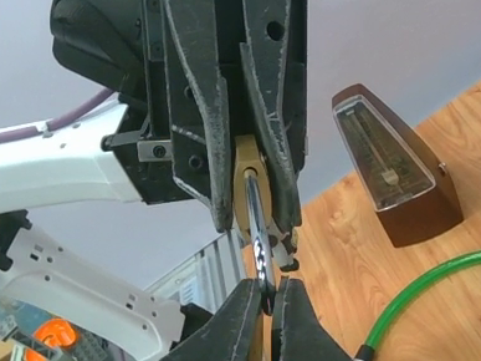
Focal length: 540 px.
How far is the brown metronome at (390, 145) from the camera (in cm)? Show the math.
Physical size ≈ 20.4 cm
Opposite edges: (362, 84), (433, 237)
Apparent size = √((433 - 362)² + (237 - 84)²) = 169 px
Depth = focal length × physical size / apparent size = 540 × 20.4 / 169 = 65.2 cm
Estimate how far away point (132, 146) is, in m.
0.343
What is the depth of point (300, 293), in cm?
12.7
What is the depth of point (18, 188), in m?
0.394
